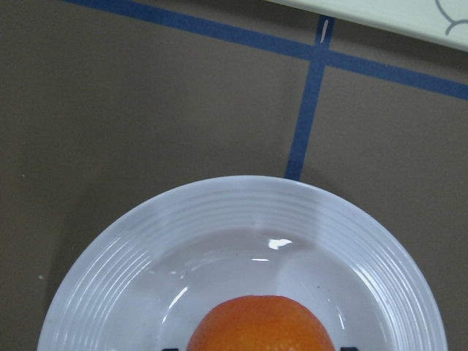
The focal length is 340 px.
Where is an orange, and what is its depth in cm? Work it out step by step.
Location: (252, 323)
Edge pixels: (199, 323), (320, 323)
Span in the image = 320 − 199 = 121 px
Actual span ≈ 5.7 cm
Depth = focal length × actual span ÷ span in the image = 340 × 5.7 ÷ 121 = 16.0 cm
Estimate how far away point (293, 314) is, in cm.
15.4
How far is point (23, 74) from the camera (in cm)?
20.5
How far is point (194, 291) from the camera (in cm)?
19.4
